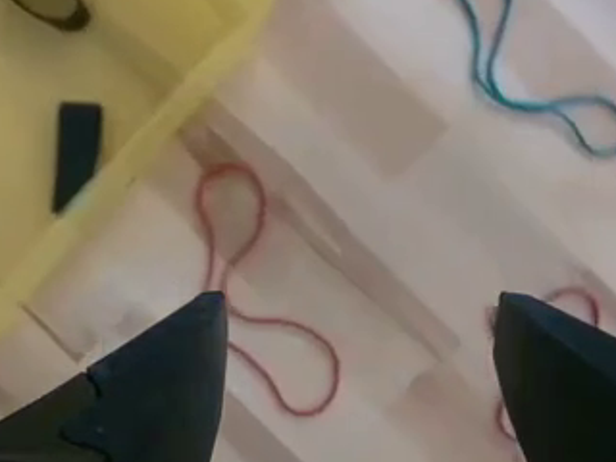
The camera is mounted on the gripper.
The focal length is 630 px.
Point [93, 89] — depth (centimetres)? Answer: Depth: 31.7 cm.
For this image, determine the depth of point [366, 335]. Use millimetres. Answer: Estimated at 320 mm.
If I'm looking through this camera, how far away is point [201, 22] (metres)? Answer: It's 0.320 m away.
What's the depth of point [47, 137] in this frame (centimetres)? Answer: It's 31.5 cm away.
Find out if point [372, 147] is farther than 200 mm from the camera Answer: Yes
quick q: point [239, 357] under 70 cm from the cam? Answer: Yes
